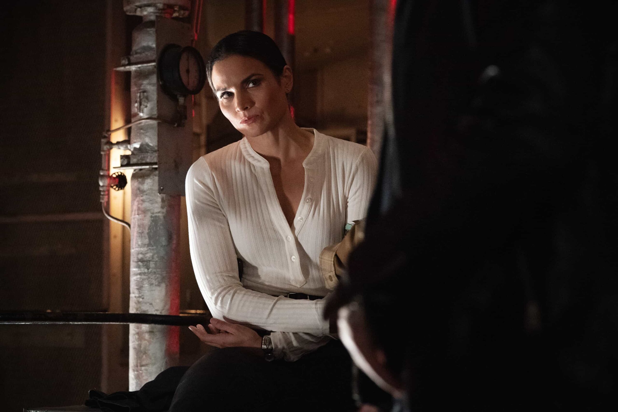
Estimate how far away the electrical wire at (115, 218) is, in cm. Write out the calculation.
Edge pixels: (101, 207), (130, 229)
Real size ≈ 9.2 cm
Apparent size = √((130 - 101)² + (229 - 207)²) = 36 px
Focal length ≈ 1460 px
Distance = focal length · real size / apparent size = 1460 · 9.2 / 36 = 373.1 cm
